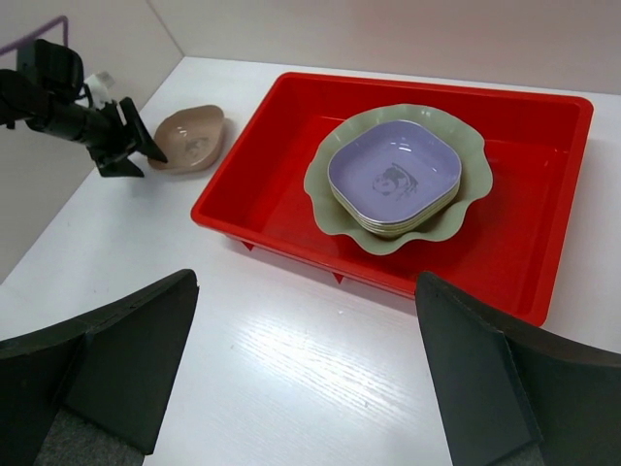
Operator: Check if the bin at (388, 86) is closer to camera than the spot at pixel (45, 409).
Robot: nope
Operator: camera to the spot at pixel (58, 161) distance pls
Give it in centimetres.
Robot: roughly 70.7 centimetres
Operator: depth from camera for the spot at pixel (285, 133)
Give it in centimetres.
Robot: roughly 63.2 centimetres
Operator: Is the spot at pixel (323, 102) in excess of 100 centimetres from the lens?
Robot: nope
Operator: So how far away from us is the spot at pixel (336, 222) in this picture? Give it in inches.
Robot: roughly 18.7 inches
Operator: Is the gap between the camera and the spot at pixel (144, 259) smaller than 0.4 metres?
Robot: nope
